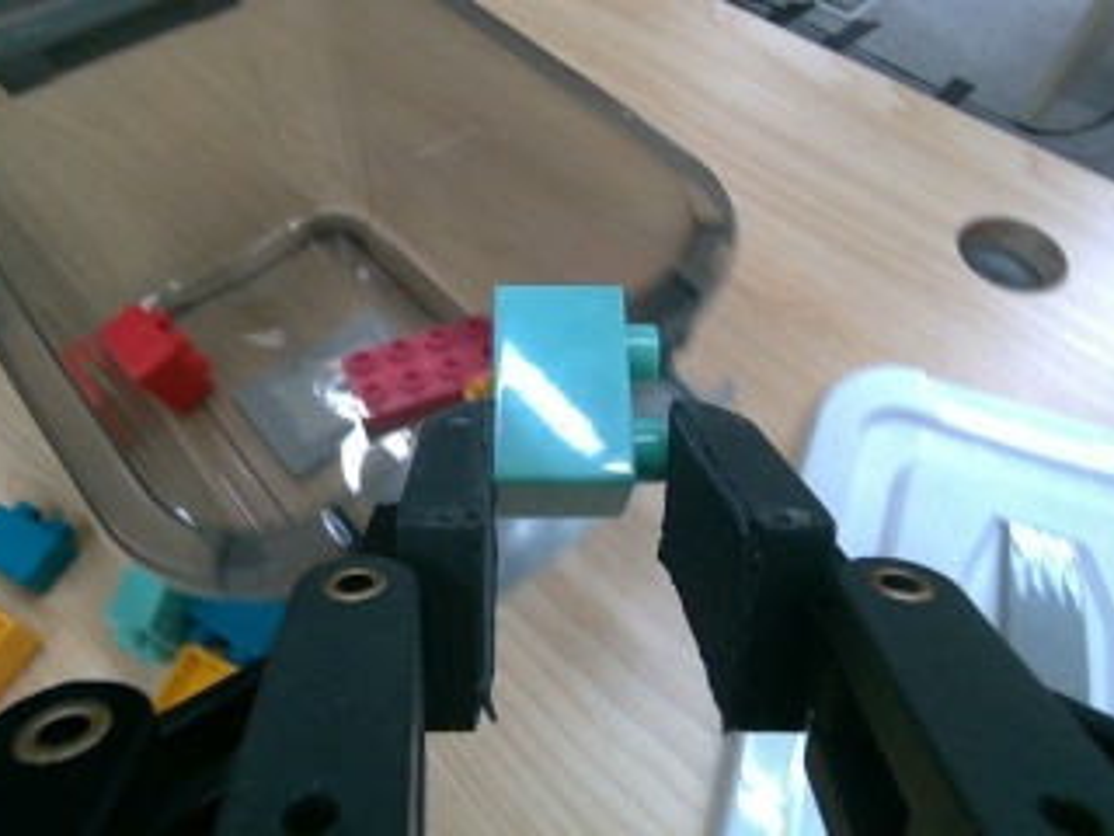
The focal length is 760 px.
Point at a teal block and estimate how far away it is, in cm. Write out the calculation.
Pixel: (151, 604)
Endpoints: (112, 598), (187, 636)
Size in the image = √((187 - 112)² + (636 - 598)²) = 84 px
Real size ≈ 2.7 cm
Distance from the camera = focal length · real size / size in the image = 760 · 2.7 / 84 = 24.4 cm
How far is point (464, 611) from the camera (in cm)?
7.4
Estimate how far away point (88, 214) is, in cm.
29.7
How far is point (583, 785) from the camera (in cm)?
23.4
